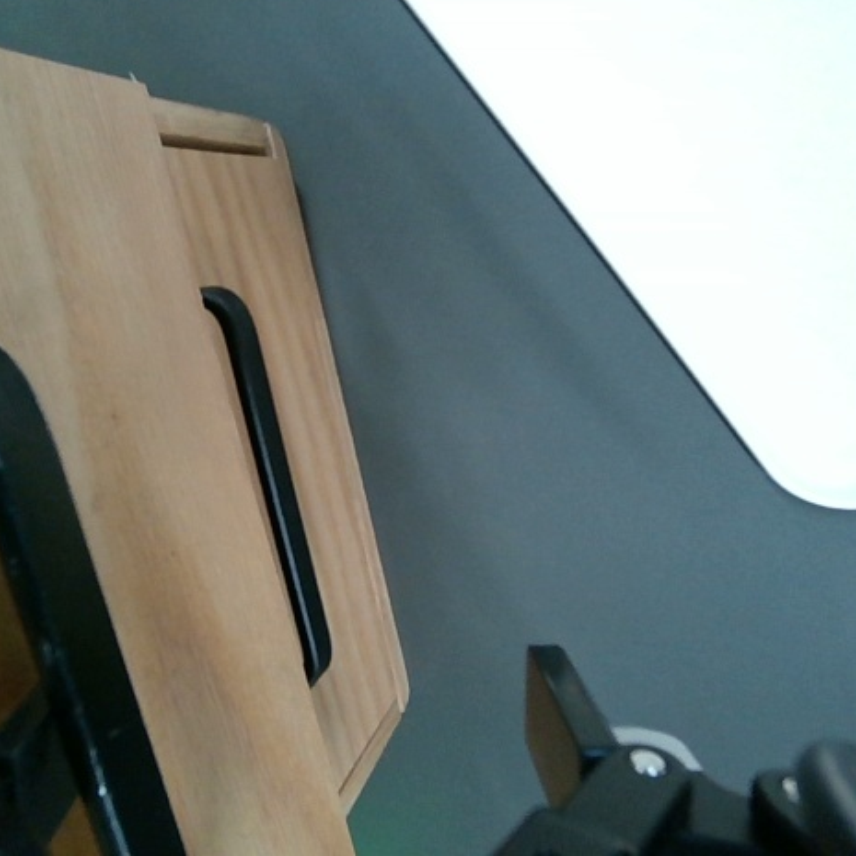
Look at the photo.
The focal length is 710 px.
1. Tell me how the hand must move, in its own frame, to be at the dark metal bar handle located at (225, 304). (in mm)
left 39 mm / up 79 mm / forward 118 mm
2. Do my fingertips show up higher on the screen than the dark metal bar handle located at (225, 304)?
no
